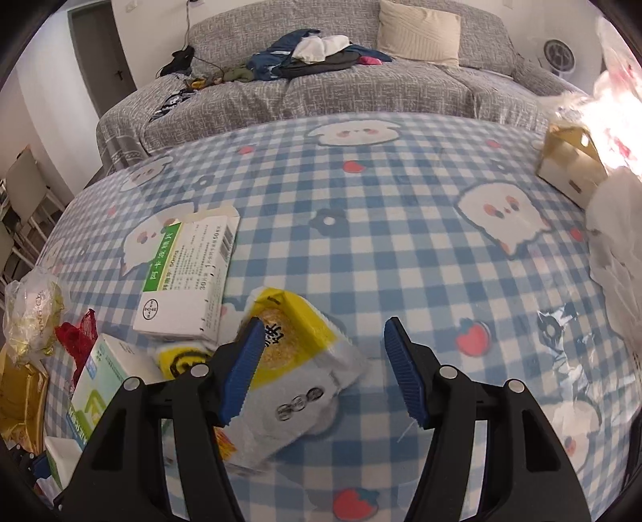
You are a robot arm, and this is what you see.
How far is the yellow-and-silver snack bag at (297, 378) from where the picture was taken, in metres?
0.117
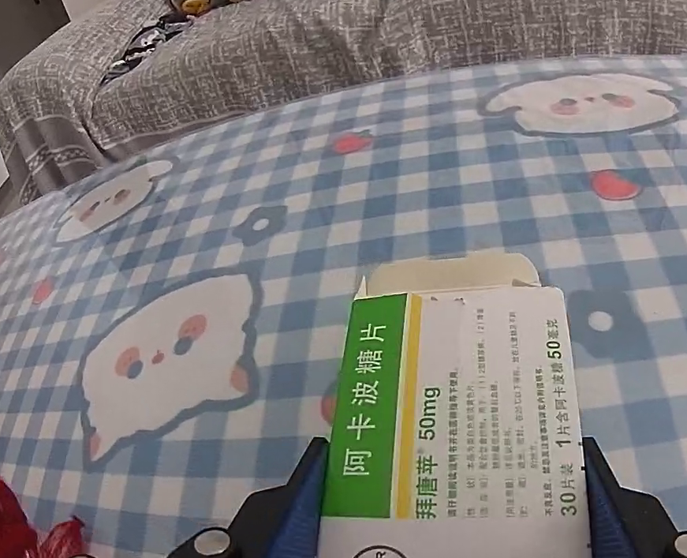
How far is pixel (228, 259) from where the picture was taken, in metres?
0.234
